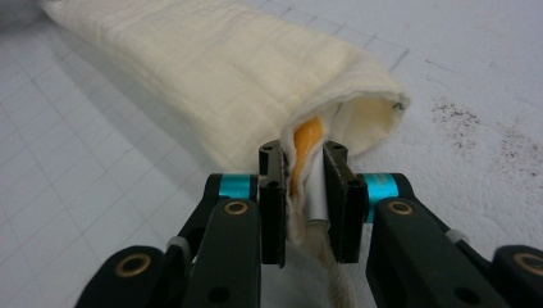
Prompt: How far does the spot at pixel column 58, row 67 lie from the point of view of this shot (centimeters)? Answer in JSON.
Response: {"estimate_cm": 19.3}

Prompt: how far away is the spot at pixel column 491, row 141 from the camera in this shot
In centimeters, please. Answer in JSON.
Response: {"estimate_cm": 10.7}

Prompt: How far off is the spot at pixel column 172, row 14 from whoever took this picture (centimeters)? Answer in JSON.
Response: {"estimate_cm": 17.9}

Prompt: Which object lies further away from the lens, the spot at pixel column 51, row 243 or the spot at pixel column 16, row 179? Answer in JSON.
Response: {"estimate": "spot at pixel column 16, row 179"}

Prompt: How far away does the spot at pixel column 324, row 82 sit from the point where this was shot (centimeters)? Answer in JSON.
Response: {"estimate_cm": 10.6}

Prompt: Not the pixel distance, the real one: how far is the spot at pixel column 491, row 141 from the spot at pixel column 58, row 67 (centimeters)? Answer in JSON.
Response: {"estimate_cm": 25.6}

